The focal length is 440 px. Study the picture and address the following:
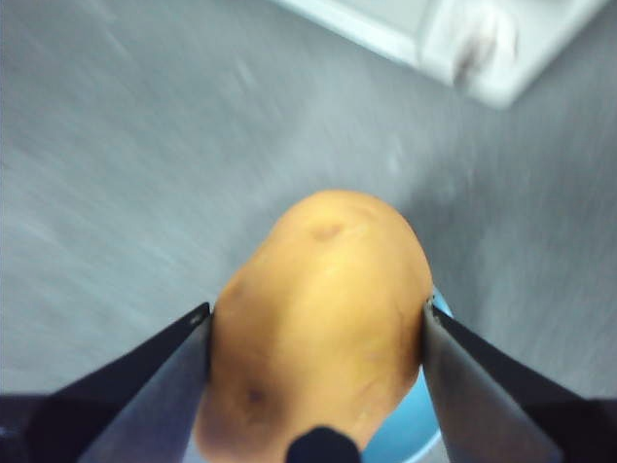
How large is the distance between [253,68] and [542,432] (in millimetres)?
299

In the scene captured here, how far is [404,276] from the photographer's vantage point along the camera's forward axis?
120 millimetres

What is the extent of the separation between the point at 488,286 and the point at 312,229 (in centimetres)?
20.6

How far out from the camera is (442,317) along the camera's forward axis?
0.391 feet

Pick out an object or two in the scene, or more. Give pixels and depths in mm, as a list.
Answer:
- skin [323,330]: 104 mm

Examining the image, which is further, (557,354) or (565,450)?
(557,354)

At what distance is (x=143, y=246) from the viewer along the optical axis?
304mm

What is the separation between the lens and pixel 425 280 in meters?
0.130

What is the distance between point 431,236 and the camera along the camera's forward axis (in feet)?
0.961

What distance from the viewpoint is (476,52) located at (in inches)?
8.84

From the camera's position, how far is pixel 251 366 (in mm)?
106

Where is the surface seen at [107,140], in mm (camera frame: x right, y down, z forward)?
(-143, -65, 316)

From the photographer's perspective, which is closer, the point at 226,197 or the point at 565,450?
the point at 565,450

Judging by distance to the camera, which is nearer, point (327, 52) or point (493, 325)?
point (493, 325)

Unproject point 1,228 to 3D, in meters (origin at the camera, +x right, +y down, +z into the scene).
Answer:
(-0.215, -0.002, 0.312)

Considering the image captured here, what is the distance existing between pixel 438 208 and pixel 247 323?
217 mm

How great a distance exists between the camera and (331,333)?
0.104 m

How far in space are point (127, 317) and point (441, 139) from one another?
0.807 feet
